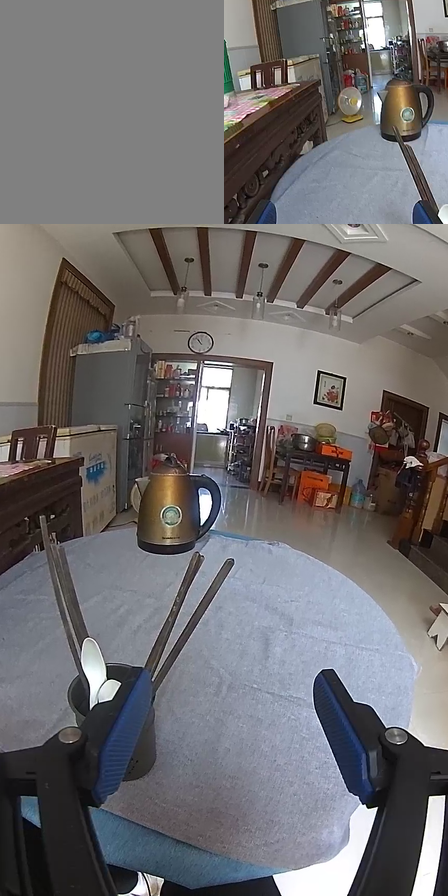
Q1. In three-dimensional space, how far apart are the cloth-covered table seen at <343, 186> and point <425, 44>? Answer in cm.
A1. 442 centimetres.

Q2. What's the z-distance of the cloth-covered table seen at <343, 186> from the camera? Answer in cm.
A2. 57 centimetres.

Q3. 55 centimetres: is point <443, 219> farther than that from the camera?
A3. Nope.

